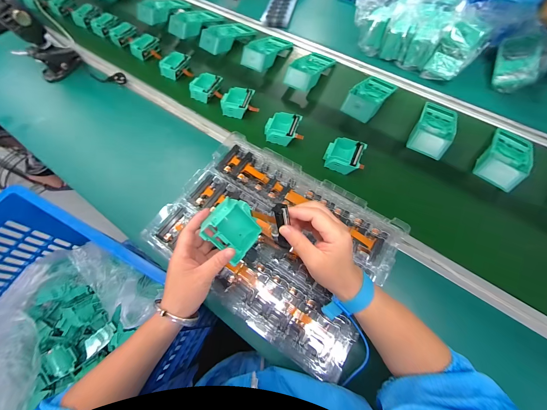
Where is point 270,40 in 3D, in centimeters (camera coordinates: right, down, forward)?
(-0.9, -54.3, 76.0)

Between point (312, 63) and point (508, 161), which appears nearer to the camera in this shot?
point (508, 161)

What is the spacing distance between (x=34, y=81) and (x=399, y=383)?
119.5 centimetres

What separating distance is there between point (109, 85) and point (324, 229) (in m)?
0.83

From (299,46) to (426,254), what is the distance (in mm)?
733

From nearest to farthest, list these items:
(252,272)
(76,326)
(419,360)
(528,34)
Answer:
(419,360), (252,272), (76,326), (528,34)

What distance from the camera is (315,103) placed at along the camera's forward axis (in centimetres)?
66.9

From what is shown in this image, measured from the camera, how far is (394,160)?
1.968 ft

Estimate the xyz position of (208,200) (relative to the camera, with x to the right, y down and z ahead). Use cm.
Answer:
(-12.2, -0.8, 43.3)

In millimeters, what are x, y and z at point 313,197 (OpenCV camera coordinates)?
(79, -15, 451)

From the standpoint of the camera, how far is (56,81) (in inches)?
28.65

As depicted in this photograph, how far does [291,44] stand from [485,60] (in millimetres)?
598

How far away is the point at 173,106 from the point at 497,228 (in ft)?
2.94

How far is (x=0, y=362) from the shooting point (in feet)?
1.60

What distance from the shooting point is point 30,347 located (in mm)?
516

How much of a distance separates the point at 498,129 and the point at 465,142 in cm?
9.1

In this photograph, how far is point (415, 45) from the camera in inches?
25.77

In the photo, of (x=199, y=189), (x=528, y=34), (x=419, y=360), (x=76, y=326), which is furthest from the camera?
(x=528, y=34)

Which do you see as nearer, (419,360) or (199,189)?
(419,360)

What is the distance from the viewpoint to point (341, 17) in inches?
40.71

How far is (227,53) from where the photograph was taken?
75.6 centimetres

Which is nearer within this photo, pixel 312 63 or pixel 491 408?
pixel 491 408

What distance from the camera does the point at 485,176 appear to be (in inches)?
20.45
